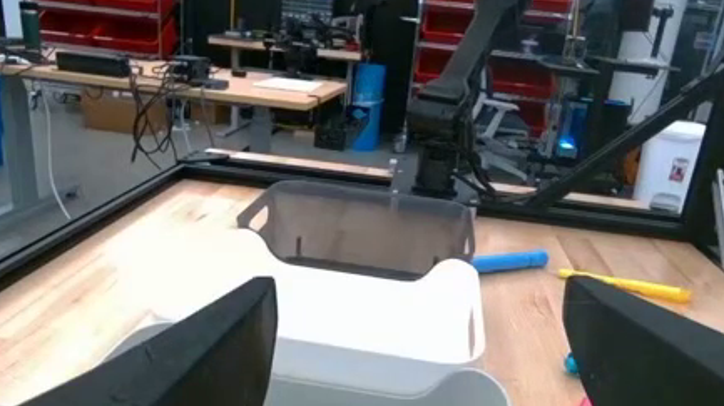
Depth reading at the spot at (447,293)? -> 37.9 centimeters
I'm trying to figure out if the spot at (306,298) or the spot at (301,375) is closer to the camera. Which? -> the spot at (301,375)
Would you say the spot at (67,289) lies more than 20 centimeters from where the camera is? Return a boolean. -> true
